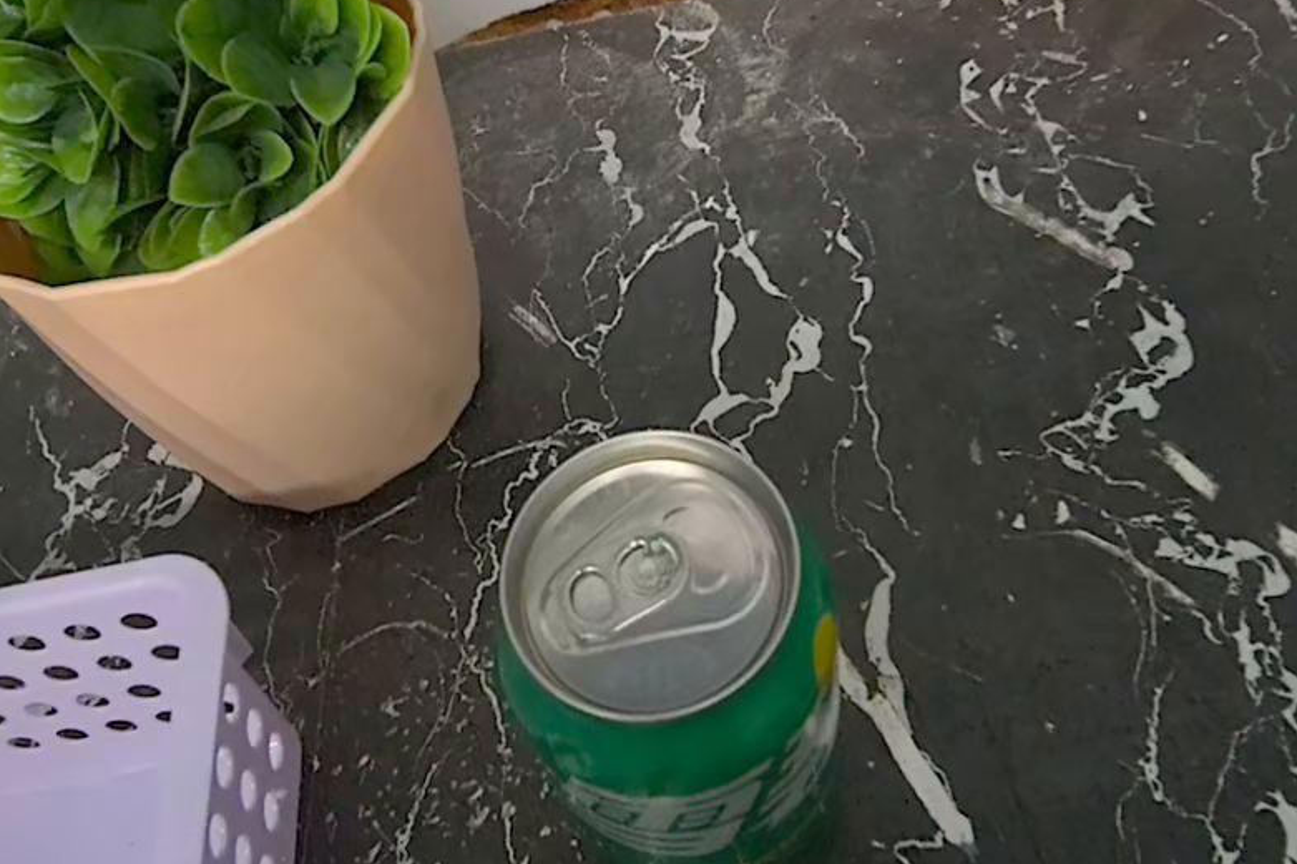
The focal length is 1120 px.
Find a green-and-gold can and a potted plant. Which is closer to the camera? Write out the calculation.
Green-and-gold can: at (663, 653), depth ≈ 19.2 cm
Potted plant: at (198, 170), depth ≈ 26.9 cm
Depths: 19.2 < 26.9
Answer: green-and-gold can
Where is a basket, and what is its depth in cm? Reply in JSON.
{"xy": [22, 765], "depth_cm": 32.3}
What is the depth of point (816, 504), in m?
0.332
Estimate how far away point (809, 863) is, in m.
0.264
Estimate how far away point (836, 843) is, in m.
0.277
